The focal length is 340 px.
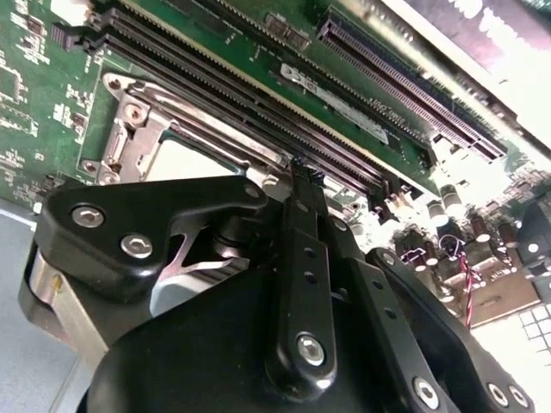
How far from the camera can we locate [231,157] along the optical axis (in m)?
0.158

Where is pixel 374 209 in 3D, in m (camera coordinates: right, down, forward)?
(0.046, 0.002, 0.158)

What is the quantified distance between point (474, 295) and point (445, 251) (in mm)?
39

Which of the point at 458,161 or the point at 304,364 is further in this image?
the point at 458,161

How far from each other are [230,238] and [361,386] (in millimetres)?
58

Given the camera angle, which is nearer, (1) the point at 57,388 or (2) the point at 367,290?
(2) the point at 367,290

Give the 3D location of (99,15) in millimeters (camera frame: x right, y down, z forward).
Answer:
(-58, -63, 112)

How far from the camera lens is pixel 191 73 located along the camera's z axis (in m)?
0.135

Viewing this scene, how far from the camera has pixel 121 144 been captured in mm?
158

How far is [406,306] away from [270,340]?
0.174ft

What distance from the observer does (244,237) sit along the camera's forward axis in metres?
0.110

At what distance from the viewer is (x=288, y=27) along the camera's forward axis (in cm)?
12.0

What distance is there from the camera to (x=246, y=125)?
0.473 ft

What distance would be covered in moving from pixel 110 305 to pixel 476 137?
136mm

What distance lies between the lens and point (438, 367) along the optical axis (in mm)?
88

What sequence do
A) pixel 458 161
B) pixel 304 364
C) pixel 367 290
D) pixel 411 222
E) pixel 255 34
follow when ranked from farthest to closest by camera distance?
1. pixel 411 222
2. pixel 458 161
3. pixel 255 34
4. pixel 367 290
5. pixel 304 364

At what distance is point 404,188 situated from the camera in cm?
14.8

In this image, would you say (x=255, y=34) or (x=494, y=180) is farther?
(x=494, y=180)

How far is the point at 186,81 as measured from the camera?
0.133 meters

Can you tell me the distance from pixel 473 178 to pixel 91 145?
18.4cm

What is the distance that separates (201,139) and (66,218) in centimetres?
9.0

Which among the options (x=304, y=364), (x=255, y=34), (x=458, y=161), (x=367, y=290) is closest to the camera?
(x=304, y=364)

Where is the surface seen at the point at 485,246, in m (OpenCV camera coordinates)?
(0.109, 0.022, 0.175)
